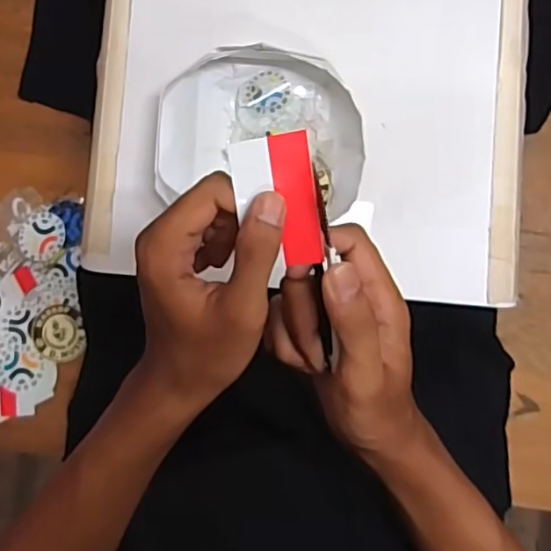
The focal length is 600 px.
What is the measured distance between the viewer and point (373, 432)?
0.34 m

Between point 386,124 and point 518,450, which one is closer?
point 386,124

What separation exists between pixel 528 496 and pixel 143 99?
24.25 inches

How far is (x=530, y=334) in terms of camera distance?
0.76m

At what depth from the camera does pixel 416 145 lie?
21.89 inches

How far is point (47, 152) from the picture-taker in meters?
0.70

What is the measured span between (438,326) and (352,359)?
0.38 metres

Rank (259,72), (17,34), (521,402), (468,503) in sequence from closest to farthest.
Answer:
(468,503) < (259,72) < (17,34) < (521,402)

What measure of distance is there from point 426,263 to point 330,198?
4.52 inches

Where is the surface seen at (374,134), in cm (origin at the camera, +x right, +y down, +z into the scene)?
(9.2, -13.2, 55.5)

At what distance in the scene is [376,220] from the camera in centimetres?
57.7

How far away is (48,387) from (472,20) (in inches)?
23.92

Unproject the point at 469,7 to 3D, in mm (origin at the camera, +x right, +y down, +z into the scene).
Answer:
(181, -250, 543)

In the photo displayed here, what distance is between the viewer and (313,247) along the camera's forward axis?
31.6cm

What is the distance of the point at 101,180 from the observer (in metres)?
0.55

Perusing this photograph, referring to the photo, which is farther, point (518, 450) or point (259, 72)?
point (518, 450)

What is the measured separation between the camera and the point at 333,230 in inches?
13.33

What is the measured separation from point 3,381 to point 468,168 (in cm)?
56.7

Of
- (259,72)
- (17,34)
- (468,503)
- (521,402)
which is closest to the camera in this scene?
(468,503)

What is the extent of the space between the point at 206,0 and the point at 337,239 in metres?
0.34

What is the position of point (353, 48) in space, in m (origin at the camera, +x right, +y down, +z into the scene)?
(0.074, -0.213, 0.545)

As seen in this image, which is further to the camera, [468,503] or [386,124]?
[386,124]

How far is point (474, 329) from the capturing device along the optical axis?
68.6 cm
